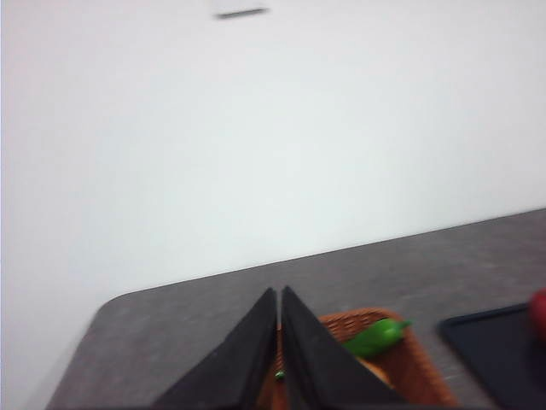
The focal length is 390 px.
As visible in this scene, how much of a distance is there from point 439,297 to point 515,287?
119mm

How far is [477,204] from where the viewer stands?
0.842 meters

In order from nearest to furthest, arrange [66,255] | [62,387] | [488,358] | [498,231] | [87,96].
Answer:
[488,358], [62,387], [87,96], [66,255], [498,231]

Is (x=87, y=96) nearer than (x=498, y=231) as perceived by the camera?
Yes

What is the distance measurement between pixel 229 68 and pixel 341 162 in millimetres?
274

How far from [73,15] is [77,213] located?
0.332m

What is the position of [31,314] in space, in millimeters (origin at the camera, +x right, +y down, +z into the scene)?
(-475, 209, 744)

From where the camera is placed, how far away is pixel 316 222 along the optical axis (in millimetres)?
790

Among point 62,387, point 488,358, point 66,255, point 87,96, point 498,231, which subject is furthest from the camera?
point 498,231

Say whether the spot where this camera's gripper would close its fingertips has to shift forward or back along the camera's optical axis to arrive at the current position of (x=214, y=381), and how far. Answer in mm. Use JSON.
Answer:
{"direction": "back", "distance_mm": 49}

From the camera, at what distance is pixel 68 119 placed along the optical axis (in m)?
0.662

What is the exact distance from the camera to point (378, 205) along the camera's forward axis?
0.803 m

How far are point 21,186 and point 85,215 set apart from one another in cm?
11.3

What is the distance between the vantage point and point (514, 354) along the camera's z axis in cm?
48.2

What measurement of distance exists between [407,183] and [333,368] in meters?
0.768

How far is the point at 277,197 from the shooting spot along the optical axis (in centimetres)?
76.0

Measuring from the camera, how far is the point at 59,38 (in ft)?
2.052

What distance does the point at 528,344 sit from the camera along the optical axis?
49.4 centimetres

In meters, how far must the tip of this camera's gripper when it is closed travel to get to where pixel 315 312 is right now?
0.523

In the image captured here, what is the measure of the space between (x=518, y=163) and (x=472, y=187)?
11.1cm

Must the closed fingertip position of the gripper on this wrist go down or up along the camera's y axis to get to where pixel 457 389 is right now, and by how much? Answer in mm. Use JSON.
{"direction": "down", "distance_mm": 182}

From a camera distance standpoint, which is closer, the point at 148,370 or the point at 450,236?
the point at 148,370

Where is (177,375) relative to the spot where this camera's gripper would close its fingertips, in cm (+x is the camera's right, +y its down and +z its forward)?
(-14.1, 20.5, 41.5)

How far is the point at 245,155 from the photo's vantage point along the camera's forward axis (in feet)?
2.382

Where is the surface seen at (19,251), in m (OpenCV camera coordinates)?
(-0.474, 0.084, 0.708)

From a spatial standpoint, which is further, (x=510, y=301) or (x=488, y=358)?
(x=510, y=301)

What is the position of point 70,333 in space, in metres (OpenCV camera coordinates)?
(-0.413, 0.253, 0.769)
